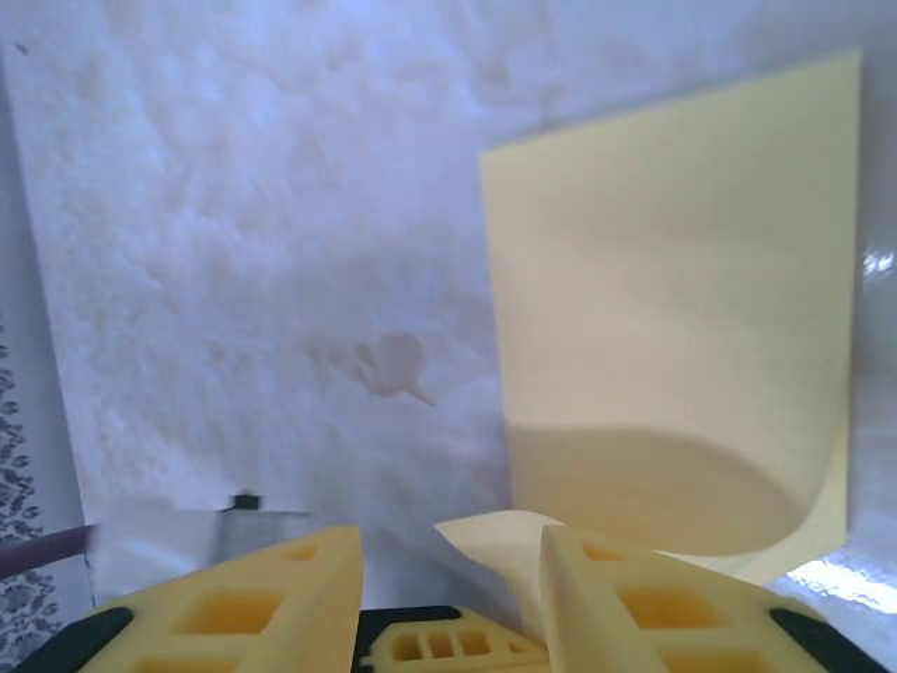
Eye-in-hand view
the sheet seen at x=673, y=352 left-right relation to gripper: right
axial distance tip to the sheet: 59 mm
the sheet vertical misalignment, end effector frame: up: 8 mm
